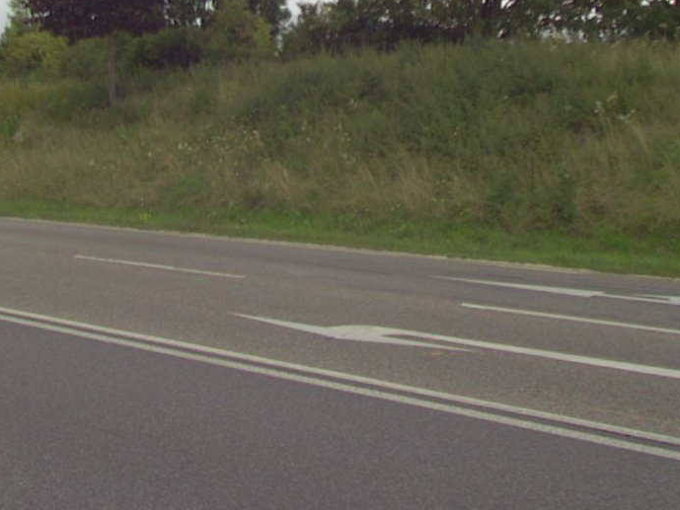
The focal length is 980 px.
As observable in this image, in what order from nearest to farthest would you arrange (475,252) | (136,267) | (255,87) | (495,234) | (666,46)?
(136,267) → (475,252) → (495,234) → (666,46) → (255,87)

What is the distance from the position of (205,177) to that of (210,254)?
8.97 meters

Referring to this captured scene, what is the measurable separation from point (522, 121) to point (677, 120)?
2836 mm

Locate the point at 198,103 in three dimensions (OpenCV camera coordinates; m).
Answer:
(-3.94, -4.10, 26.95)

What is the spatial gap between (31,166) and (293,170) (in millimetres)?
10318

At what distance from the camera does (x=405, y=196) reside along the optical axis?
63.2ft

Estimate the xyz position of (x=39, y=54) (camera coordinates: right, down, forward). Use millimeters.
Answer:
(-16238, -10420, 51212)

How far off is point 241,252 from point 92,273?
3411 millimetres

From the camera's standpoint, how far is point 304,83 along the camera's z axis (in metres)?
25.0

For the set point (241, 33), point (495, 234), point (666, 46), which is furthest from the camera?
point (241, 33)

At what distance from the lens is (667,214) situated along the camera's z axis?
53.2ft

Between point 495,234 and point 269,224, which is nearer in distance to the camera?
point 495,234

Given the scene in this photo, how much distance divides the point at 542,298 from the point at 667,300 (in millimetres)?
1287

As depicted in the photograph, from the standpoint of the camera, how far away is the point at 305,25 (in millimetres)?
31362

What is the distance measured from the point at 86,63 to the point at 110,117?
12019mm

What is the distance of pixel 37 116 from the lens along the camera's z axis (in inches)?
1287

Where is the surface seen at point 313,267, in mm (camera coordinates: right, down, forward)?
(-367, 157, 13100)

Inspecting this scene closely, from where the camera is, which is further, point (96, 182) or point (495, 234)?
point (96, 182)

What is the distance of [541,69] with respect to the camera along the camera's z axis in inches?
841

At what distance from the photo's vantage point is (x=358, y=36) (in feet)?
102

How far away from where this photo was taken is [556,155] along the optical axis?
1893 centimetres

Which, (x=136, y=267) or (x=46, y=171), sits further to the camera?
(x=46, y=171)

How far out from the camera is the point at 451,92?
21.7 m
